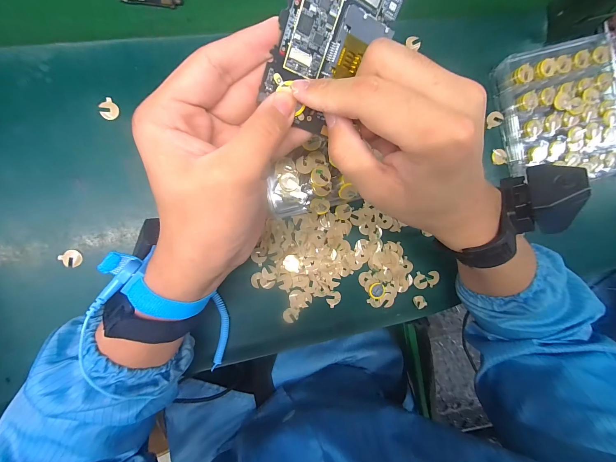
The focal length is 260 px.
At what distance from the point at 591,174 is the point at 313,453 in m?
0.462

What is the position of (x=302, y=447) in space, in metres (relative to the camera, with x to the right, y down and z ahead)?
(-0.005, 0.211, 0.253)

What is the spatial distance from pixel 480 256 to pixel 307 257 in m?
0.168

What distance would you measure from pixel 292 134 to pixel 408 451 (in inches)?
12.04

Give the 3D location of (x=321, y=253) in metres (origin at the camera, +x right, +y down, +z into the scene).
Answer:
(0.016, 0.026, 0.304)

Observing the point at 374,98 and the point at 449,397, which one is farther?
the point at 449,397

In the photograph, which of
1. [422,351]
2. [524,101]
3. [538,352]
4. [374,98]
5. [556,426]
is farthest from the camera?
[422,351]

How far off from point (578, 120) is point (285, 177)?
1.186 ft

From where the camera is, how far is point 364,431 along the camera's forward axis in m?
0.271

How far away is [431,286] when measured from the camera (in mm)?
327

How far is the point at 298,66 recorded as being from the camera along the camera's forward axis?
15.9 cm

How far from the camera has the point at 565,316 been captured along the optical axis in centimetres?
26.3

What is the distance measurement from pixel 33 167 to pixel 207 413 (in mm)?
416

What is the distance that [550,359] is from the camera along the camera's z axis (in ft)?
0.851

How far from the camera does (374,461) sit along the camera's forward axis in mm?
243

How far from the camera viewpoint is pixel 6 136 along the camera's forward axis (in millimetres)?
255

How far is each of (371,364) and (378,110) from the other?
426 millimetres

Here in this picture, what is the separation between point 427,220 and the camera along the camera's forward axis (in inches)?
7.23

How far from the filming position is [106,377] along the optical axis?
19.5cm

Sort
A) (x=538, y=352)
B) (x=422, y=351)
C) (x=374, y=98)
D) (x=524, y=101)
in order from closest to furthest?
1. (x=374, y=98)
2. (x=538, y=352)
3. (x=524, y=101)
4. (x=422, y=351)

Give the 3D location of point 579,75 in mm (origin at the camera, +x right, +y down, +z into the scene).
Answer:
(331, -189, 317)

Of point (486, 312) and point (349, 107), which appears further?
point (486, 312)

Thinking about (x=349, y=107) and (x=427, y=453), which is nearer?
(x=349, y=107)
